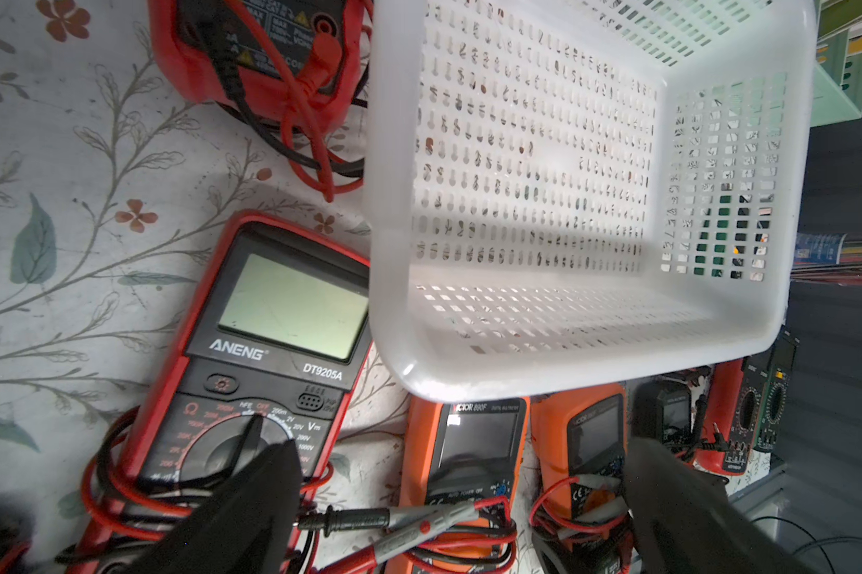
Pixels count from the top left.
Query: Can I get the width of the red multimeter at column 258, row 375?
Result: About 8.4 cm.
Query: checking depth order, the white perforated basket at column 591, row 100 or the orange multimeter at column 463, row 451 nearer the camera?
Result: The orange multimeter is closest.
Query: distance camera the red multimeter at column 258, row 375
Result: I'd estimate 16.5 cm.
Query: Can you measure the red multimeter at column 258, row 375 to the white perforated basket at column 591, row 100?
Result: 30.6 cm or so.
